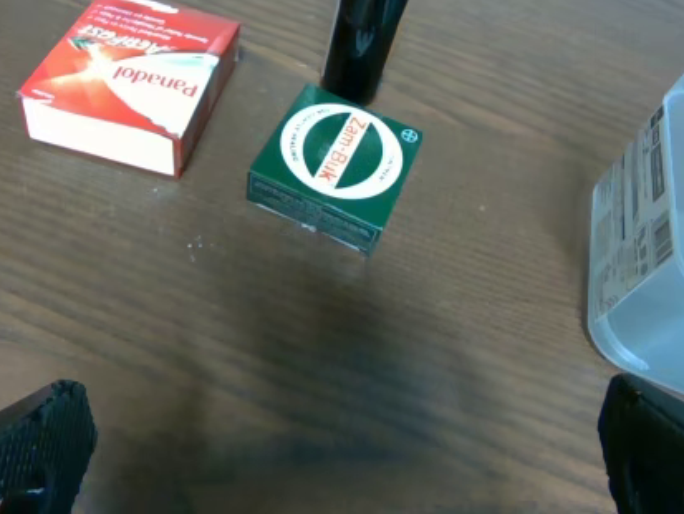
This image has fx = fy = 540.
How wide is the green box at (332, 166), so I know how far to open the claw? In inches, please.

2.5 inches

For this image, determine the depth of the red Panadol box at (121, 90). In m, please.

0.234 meters

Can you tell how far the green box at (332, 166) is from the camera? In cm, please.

23.6 centimeters

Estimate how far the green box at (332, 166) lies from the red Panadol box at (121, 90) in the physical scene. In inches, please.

3.8 inches

